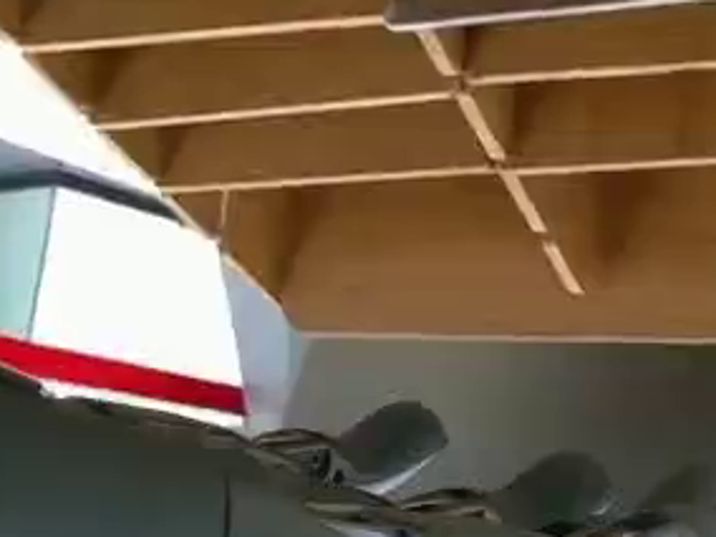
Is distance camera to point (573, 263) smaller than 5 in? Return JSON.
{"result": false}
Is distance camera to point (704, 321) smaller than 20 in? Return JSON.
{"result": true}
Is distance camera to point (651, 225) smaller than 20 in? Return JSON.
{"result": true}
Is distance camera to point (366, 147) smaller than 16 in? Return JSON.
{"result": true}
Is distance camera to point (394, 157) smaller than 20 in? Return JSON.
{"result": true}
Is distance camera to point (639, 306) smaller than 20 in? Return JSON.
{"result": true}
